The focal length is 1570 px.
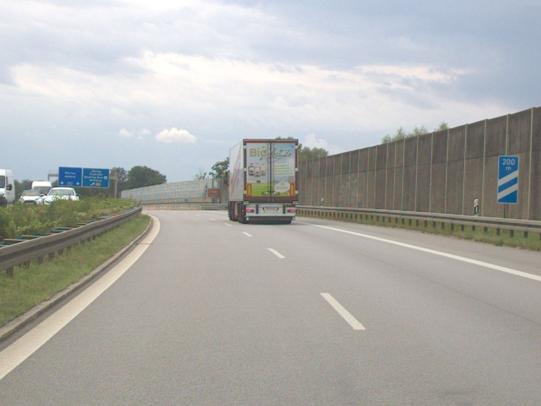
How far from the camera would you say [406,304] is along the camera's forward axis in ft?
68.2

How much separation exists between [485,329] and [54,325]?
15.6 feet

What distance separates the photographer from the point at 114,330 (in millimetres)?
16893

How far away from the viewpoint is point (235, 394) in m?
11.8

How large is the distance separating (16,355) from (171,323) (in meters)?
3.69

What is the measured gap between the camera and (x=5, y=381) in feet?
40.5

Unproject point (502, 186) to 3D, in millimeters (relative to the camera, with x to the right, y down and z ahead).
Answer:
(8607, -617, 58503)

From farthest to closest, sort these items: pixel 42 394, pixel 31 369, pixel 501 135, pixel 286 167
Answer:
pixel 286 167
pixel 501 135
pixel 31 369
pixel 42 394

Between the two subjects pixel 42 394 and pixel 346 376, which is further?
pixel 346 376

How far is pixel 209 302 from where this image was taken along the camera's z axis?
2112 centimetres

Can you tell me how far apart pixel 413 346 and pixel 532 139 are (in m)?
39.2

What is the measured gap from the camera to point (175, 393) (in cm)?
1170

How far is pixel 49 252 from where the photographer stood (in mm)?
22845

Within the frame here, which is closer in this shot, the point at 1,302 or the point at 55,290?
the point at 1,302

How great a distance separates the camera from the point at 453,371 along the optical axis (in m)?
13.2

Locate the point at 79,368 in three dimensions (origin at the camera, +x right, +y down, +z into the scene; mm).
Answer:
(-1624, 1392, 13334)

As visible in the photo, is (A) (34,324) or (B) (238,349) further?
(A) (34,324)

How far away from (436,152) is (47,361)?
200 feet

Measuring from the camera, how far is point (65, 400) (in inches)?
448

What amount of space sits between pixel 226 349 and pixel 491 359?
8.32 ft

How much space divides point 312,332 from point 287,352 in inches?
85.7

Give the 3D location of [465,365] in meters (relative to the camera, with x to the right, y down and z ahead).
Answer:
(1.68, 1.39, 13.59)

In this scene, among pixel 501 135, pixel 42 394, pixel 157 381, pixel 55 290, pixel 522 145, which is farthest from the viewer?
pixel 501 135
